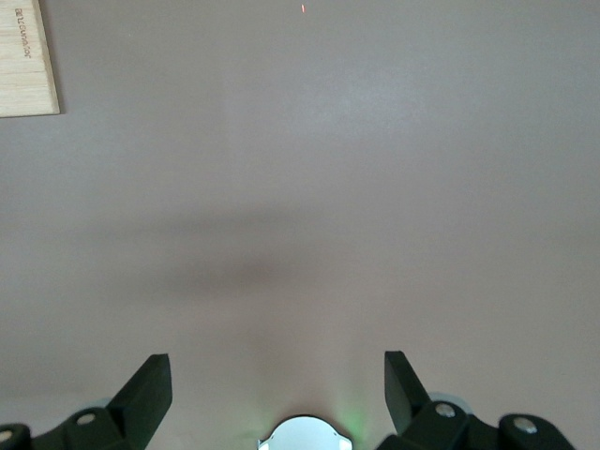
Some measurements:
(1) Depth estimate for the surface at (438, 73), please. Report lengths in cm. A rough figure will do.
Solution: The camera is 58 centimeters from the surface at (438, 73).
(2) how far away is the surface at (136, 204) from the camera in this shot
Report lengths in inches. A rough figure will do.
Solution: Its depth is about 25 inches.
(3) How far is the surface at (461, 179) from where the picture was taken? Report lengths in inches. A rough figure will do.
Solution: Roughly 24 inches.
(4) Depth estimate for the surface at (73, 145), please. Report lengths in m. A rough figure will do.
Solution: It's roughly 0.61 meters from the lens.
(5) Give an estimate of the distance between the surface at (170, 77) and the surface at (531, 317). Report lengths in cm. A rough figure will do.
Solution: My estimate is 77 centimeters.
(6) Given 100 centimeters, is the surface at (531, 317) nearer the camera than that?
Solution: Yes.
